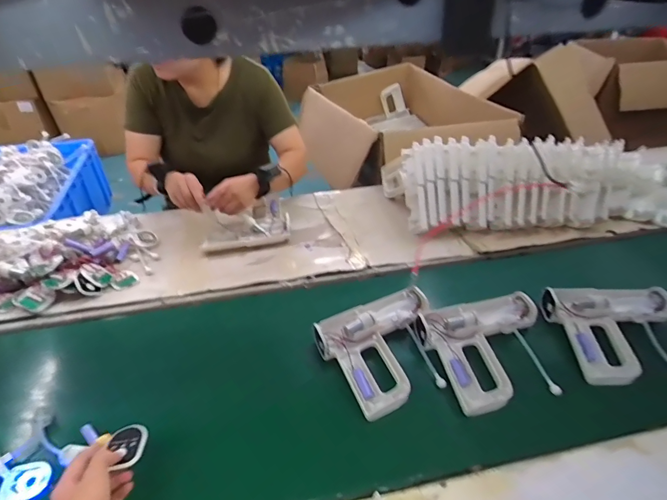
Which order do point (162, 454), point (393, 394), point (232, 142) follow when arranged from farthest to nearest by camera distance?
point (232, 142) > point (162, 454) > point (393, 394)

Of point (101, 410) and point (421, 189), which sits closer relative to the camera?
point (101, 410)

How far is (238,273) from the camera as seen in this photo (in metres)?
0.851

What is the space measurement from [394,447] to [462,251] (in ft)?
1.449

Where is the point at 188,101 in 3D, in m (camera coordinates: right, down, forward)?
(-0.379, -0.389, 1.041)

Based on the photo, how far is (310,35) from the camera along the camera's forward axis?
171 millimetres

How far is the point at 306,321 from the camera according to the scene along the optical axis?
2.575ft

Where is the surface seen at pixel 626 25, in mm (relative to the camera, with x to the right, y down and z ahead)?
(133, -102, 183)

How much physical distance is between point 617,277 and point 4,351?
1491 mm

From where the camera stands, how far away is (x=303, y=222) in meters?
1.037

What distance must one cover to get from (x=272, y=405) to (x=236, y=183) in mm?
490

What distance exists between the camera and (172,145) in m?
1.059

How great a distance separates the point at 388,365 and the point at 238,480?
348 millimetres

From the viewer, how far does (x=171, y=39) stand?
0.161 meters

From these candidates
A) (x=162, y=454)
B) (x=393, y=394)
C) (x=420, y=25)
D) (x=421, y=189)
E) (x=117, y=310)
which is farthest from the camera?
(x=421, y=189)

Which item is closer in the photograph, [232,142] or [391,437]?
[391,437]

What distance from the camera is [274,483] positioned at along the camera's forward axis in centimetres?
72.5

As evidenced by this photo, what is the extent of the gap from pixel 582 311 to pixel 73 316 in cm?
94.6

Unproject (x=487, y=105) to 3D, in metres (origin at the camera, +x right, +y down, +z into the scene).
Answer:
(0.502, -0.473, 1.310)

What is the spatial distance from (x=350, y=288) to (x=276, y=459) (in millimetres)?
351

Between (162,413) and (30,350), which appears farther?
(30,350)

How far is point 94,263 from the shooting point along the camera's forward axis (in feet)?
2.765

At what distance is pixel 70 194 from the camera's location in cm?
121.3
